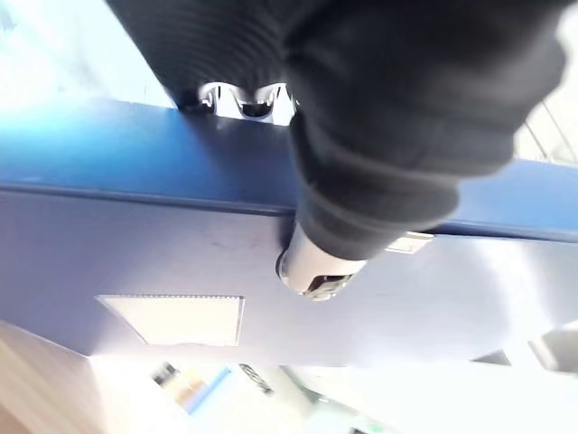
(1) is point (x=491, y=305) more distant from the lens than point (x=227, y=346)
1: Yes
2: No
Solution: 2
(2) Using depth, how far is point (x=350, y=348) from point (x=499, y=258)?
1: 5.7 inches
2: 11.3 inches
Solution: 1
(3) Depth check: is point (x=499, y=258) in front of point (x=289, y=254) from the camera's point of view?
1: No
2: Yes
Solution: 1
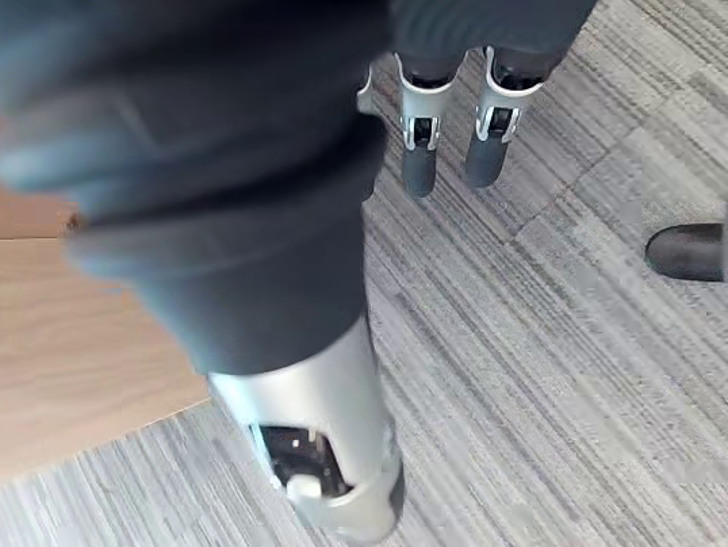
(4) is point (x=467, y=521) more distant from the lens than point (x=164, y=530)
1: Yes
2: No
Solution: 2
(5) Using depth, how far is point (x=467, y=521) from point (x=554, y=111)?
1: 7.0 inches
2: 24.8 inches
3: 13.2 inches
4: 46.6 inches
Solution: 2
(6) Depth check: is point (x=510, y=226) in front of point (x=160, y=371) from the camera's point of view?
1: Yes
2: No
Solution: 1
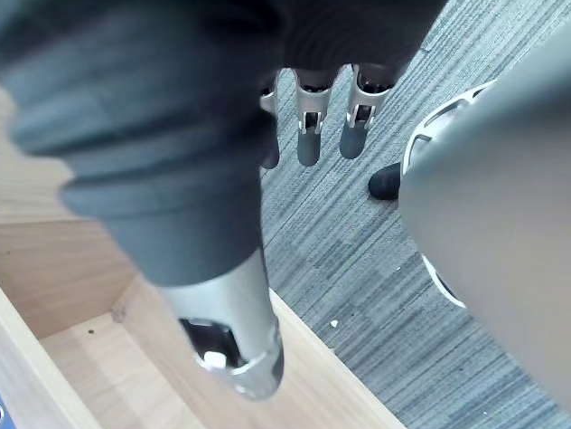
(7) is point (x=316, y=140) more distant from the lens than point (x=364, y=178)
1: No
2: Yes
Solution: 1
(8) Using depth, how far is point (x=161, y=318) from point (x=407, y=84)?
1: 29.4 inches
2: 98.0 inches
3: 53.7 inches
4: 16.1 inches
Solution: 1
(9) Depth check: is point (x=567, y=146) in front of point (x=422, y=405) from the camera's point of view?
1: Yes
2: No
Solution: 1
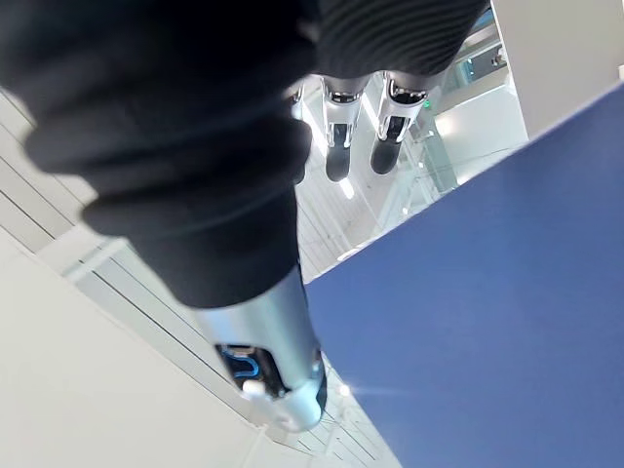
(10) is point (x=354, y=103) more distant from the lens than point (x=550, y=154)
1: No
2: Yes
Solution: 2
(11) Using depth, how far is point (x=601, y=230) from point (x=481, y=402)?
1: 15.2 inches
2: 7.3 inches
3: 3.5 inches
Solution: 3
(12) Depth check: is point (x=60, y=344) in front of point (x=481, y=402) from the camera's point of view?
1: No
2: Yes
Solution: 1
